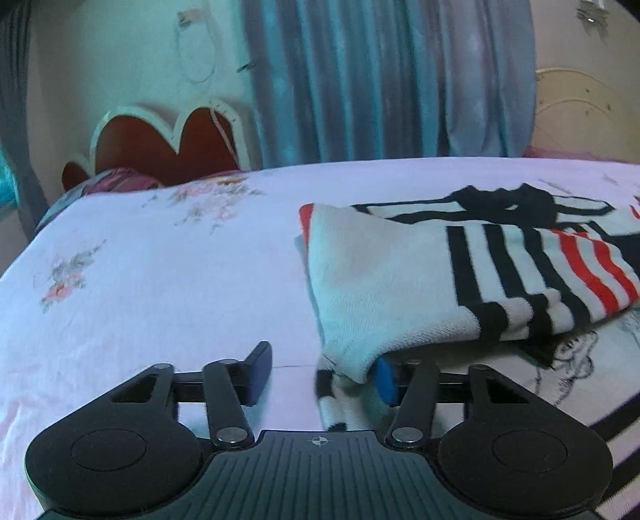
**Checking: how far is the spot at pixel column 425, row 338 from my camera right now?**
Its depth is about 13.7 centimeters.

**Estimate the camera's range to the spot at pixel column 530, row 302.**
Roughly 14.9 centimeters from the viewpoint.

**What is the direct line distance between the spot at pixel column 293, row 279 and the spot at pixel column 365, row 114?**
Around 130.7 centimeters.

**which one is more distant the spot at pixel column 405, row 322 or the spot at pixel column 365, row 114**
Farther: the spot at pixel column 365, row 114

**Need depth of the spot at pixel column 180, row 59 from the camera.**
I'd say 112.6 centimeters.

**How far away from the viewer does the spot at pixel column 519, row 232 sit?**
It's about 22.5 centimeters away.

